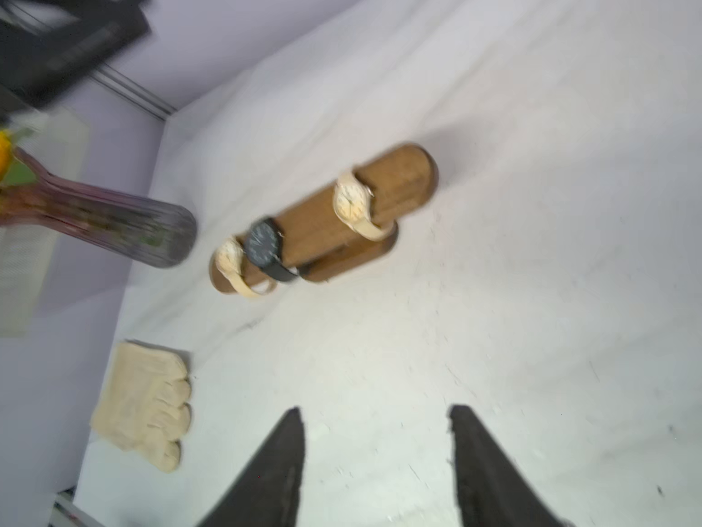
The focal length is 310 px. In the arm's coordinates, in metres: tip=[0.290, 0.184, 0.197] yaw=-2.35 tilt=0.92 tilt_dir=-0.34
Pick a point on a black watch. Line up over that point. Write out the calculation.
Black watch: at (265, 244)
Going straight down, the gripper lands at: (488, 389)
Gap right in the picture ≈ -0.173 m
Gap up in the picture ≈ 0.116 m
Picture right, in the arm's axes = (cos(yaw), sin(yaw)) = (cos(-2.35), sin(-2.35)) = (-0.703, -0.711)
Picture up, in the arm's axes = (-sin(yaw), cos(yaw)) = (0.711, -0.703)
Move = gap right * picture right + gap up * picture up = -0.173 * (-0.703, -0.711) + 0.116 * (0.711, -0.703) = (0.204, 0.041) m
Target = tip + move = (0.290, 0.184) + (0.204, 0.041) = (0.494, 0.225) m
Distance to move = sqrt(0.204^2 + 0.041^2) = 0.208 m
Lined up before moving (within 0.02 m)? 0.208 >= 0.02, so no
